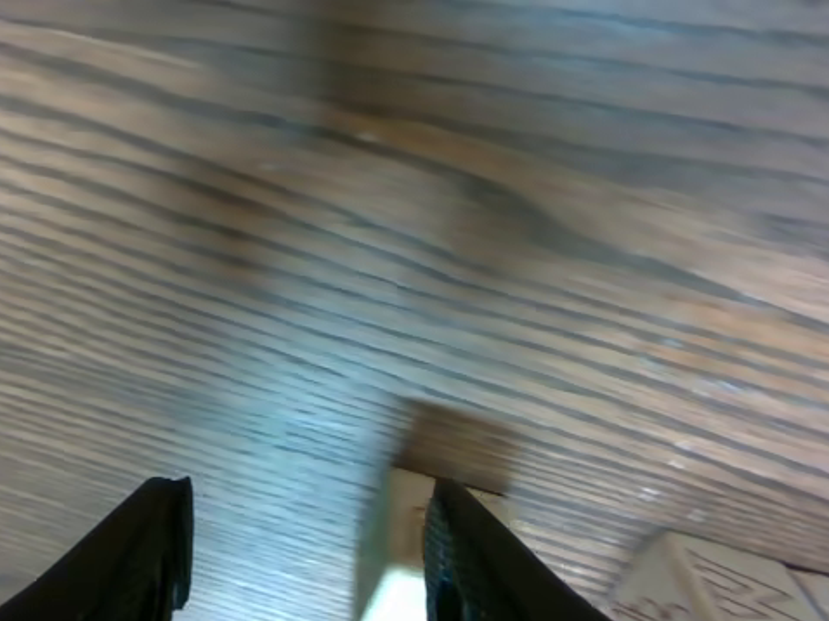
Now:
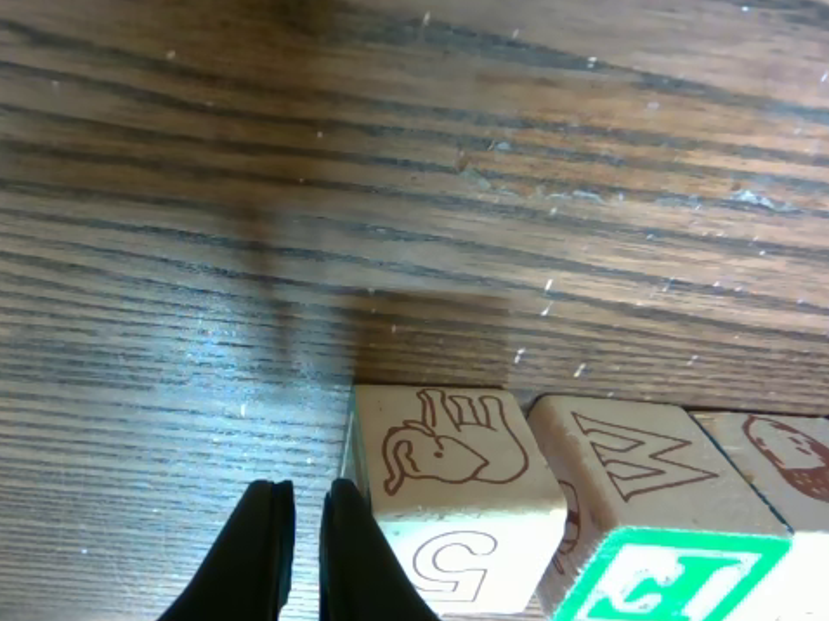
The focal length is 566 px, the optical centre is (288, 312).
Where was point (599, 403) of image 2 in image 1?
[709, 545]
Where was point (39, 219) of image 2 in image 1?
[312, 331]
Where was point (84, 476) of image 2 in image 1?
[266, 520]
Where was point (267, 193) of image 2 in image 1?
[486, 344]
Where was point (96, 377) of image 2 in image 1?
[308, 447]
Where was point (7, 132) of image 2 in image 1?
[313, 273]
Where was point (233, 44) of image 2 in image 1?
[493, 246]
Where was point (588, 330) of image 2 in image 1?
[711, 485]
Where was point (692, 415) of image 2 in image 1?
[792, 572]
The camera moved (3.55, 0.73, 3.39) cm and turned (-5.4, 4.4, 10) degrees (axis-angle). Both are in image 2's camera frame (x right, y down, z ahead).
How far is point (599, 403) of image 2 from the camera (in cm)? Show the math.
In image 1: (709, 545)
Lens distortion: small
Corrected for the turn = (709, 545) rotated by (5.4, -4.4, -10) degrees = (662, 409)
Parallax in x = 662 - 599 = 63 px
Pixels from centre = 662 - 288 = 374 px
Depth = (focal length · move right - pixels from centre · move ahead) / parallax = (566 · 3.55 - 374 · 3.39) / 63 = (2009.3 - 1267.86) / 63 = 741.44 / 63 = 11.8 cm
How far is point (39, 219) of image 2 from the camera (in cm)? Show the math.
In image 1: (312, 331)
Lens distortion: small
Corrected for the turn = (312, 331) rotated by (5.4, -4.4, -10) degrees = (267, 277)
Parallax in x = 267 - 39 = 228 px
Pixels from centre = 267 - 288 = -21 px
Depth = (focal length · move right - pixels from centre · move ahead) / parallax = (566 · 3.55 - (-21) · 3.39) / 228 = (2009.3 - (-71.19)) / 228 = 2080.49 / 228 = 9.1 cm
